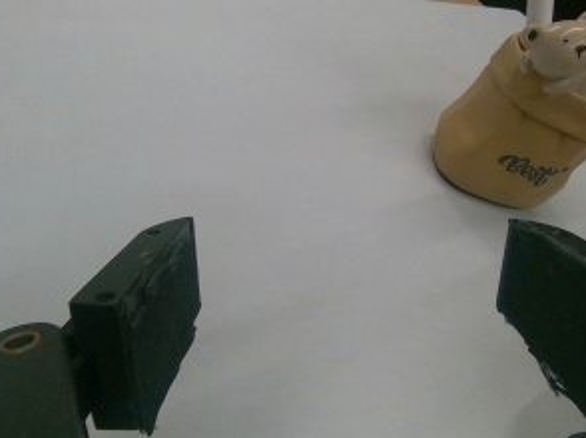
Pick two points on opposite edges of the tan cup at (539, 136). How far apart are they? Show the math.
Real size ≈ 7.2 cm
Opposite edges: (477, 82), (575, 167)
Apparent size = √((575 - 477)² + (167 - 82)²) = 130 px
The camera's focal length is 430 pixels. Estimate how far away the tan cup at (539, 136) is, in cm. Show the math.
Depth = focal length × real size / apparent size = 430 × 7.2 / 130 = 23.8 cm
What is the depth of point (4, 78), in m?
0.20
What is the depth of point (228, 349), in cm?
15.7
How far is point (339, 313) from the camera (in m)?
0.18
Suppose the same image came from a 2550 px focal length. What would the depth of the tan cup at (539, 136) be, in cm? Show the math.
Depth = focal length × real size / apparent size = 2550 × 7.2 / 130 = 141.2 cm
